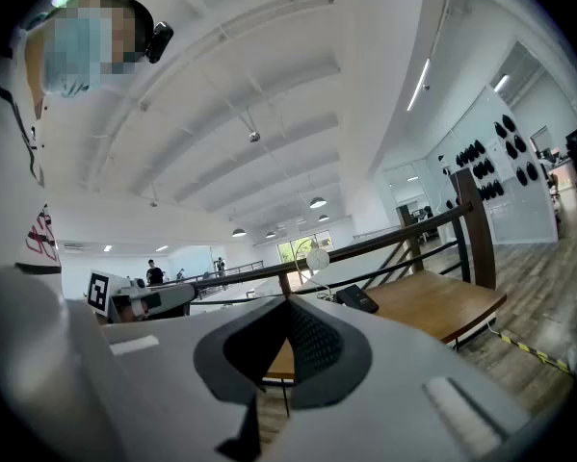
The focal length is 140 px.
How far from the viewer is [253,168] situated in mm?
4247

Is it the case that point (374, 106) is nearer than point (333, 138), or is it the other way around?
point (374, 106)

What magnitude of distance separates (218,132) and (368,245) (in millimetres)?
3531

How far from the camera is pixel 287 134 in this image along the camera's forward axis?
130.54 inches

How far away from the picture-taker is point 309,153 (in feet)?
13.871

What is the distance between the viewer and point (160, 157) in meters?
2.535

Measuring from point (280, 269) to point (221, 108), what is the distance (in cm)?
303.7

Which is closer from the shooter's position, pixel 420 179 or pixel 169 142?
pixel 169 142

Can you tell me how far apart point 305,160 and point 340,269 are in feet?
12.207

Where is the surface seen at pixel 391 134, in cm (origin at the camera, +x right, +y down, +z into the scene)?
(152.5, -141.6, 162.5)

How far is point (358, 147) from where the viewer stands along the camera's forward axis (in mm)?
2765

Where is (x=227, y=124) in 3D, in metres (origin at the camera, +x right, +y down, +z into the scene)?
(-1.299, -2.258, 2.535)

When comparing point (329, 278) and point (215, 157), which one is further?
point (215, 157)

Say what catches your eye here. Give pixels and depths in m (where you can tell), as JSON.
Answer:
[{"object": "telephone", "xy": [355, 297], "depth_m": 0.670}, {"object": "table", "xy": [435, 305]}]

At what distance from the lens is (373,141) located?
2.046 meters

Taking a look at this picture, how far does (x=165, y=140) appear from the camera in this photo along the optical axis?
7.250 ft

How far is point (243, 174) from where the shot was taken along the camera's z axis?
434.2 centimetres

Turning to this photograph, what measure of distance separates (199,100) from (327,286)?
11.091 feet
